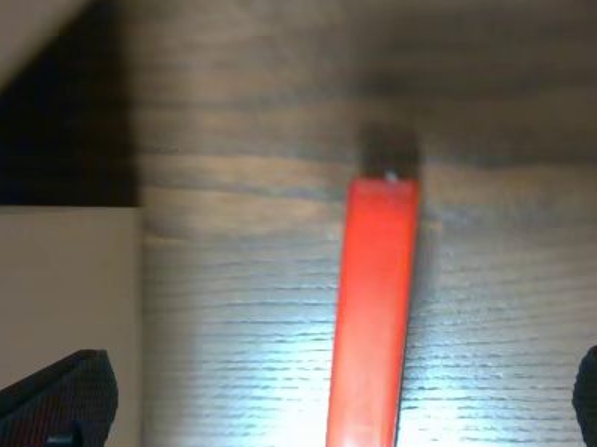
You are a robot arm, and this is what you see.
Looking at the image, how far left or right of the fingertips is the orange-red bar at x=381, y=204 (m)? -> Right 0.012 m
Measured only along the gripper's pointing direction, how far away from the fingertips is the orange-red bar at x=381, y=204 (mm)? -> Approx. 64 mm
